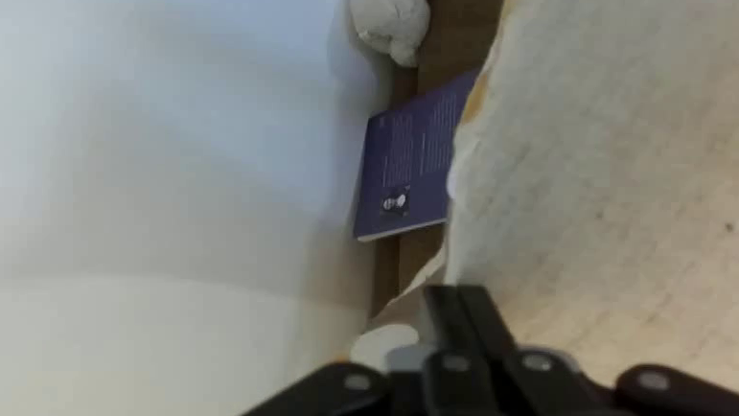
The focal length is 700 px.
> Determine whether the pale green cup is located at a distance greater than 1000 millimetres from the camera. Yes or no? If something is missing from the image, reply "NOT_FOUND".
NOT_FOUND
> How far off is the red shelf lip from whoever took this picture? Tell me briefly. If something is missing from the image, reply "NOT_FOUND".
NOT_FOUND
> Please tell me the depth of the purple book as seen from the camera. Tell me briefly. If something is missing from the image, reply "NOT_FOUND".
I'd estimate 763 millimetres.
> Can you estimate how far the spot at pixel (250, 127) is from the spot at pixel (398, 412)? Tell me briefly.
Estimated: 635 millimetres.
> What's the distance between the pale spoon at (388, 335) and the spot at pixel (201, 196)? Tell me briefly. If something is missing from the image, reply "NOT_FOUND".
NOT_FOUND
